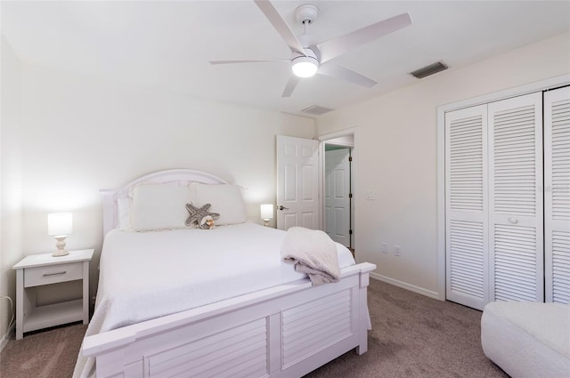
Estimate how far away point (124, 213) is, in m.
2.666
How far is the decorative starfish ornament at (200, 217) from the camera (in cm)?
267.0
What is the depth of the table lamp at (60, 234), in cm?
234.0
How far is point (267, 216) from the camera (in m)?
3.553
